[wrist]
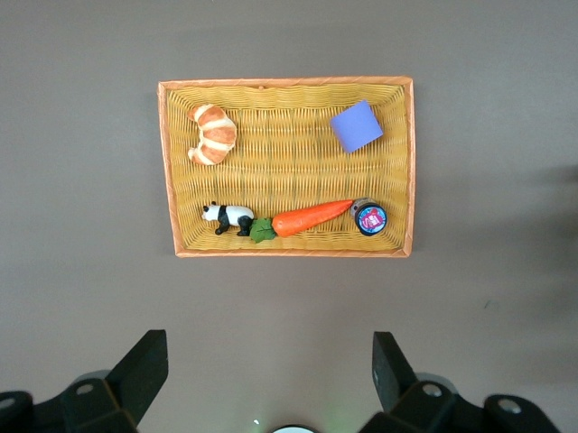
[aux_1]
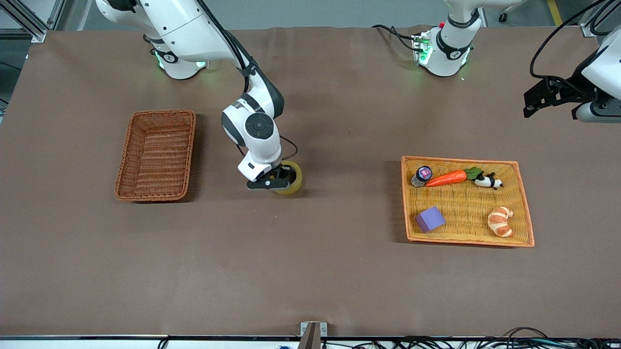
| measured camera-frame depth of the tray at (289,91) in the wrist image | 0.551 meters |
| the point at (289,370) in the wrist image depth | 0.690 meters |
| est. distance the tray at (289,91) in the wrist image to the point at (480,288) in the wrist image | 0.493 meters |
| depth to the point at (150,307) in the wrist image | 0.678 meters |
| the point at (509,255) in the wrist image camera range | 0.632 meters |
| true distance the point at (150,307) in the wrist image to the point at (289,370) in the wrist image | 0.300 meters |
